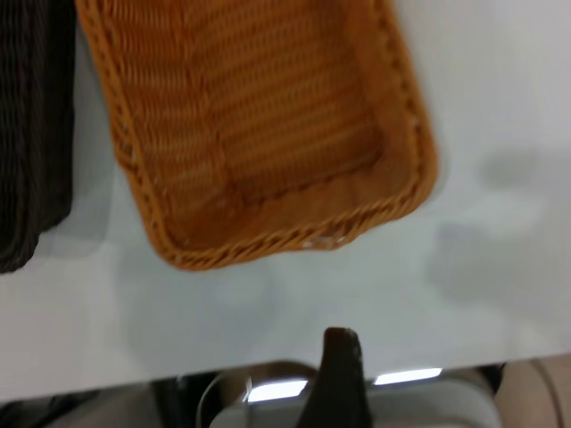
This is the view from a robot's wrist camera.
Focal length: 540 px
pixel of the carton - not in this picture
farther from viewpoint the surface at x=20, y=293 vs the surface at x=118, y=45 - the surface at x=20, y=293
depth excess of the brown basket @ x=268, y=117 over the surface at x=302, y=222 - 86 millimeters
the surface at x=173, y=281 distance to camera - 477 millimeters
